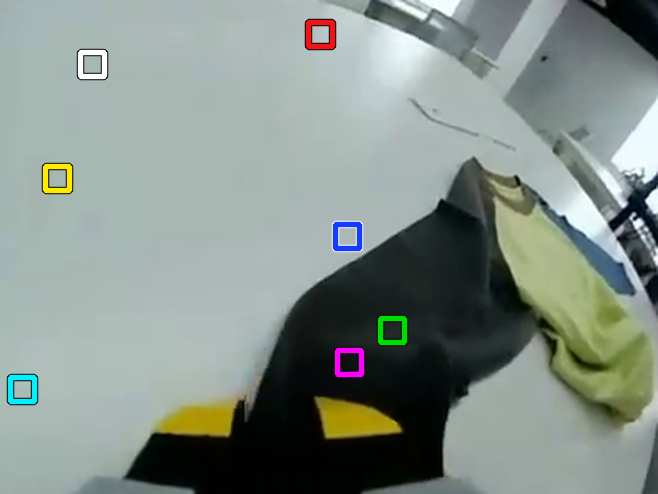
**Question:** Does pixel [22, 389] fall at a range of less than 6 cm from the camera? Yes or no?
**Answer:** no

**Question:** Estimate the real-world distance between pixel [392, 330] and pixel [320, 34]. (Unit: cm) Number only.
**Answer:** 52.2

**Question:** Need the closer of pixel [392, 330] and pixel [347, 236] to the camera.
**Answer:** pixel [392, 330]

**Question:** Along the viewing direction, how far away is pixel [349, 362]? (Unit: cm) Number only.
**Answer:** 13.9

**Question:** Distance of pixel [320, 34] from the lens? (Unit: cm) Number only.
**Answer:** 51.1

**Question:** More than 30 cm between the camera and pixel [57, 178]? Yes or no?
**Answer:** no

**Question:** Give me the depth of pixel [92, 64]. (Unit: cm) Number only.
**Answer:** 21.7

